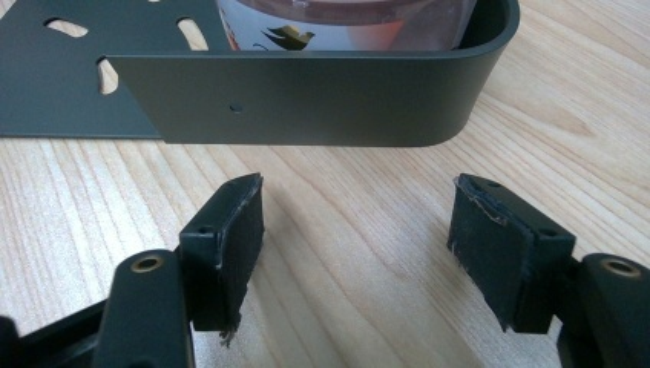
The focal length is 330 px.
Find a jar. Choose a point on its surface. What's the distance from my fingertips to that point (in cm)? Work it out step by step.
Where the fingertips would meet: at (350, 203), depth ~ 11.2 cm
Jar: at (267, 25), depth ~ 9.3 cm
Forward = object depth - fingertip depth = 9.3 - 11.2 = -1.9 cm
Right of the fingertips ~ -2.5 cm
Down from the fingertips ~ -5.1 cm
Straight-line distance = sqrt(forward**2 + right**2 + down**2) = sqrt((-1.9)**2 + (-2.5)**2 + (-5.1)**2) = 6.0 cm
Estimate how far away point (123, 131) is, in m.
0.129
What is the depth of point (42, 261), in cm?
10.5
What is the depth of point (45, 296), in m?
0.100
